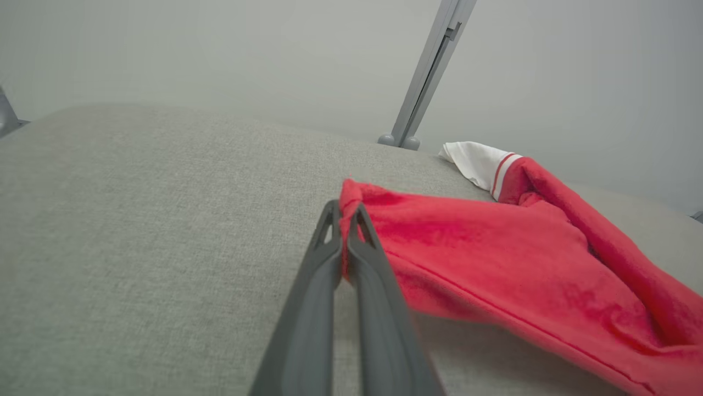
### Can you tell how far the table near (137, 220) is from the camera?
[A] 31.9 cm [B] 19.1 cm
B

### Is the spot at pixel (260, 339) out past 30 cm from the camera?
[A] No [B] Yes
A

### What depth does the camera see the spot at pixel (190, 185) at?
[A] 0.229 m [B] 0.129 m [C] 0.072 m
A

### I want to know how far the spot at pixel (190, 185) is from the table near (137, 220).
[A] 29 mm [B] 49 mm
B

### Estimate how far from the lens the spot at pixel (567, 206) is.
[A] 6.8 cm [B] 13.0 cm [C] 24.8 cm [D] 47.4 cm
C

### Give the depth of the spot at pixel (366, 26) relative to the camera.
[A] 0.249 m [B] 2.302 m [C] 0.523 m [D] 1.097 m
C

